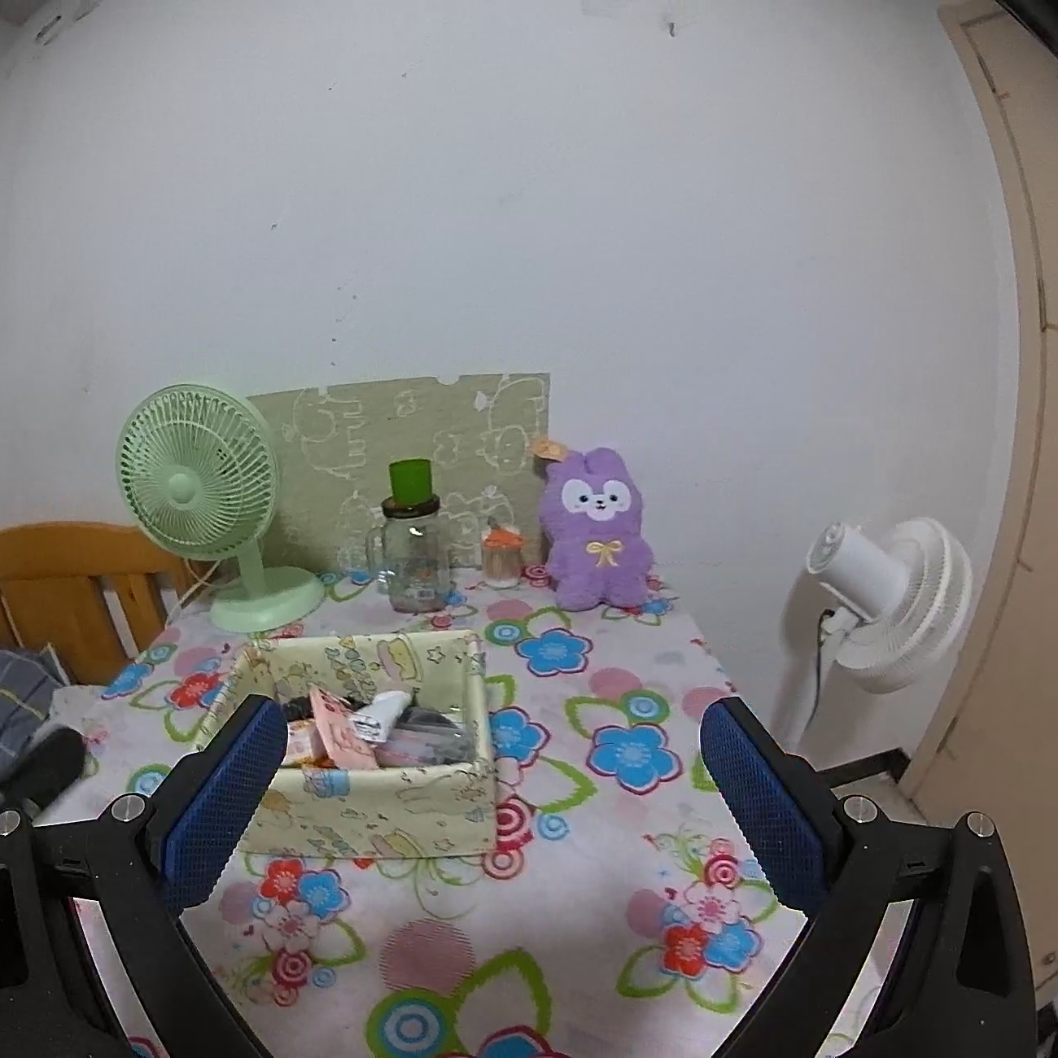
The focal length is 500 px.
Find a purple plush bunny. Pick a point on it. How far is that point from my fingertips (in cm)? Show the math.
Where the fingertips would meet: at (496, 695), depth ≈ 12.9 cm
Purple plush bunny: at (596, 530), depth ≈ 61.0 cm
Ahead = object depth − fingertip depth = 61.0 − 12.9 = 48.1 cm
Right of the fingertips ≈ 12.8 cm
Down from the fingertips ≈ -7.0 cm
Total distance = √(ahead² + right² + down²) = √(48.1² + 12.8² + (-7.0)²) = 50.3 cm
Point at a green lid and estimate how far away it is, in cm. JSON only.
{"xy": [411, 482], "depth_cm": 57.9}
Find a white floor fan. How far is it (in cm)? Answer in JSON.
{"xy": [888, 603], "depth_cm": 57.0}
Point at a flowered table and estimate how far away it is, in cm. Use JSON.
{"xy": [579, 920], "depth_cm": 24.9}
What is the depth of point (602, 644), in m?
0.545
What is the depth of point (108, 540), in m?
0.698
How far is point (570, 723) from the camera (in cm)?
42.8
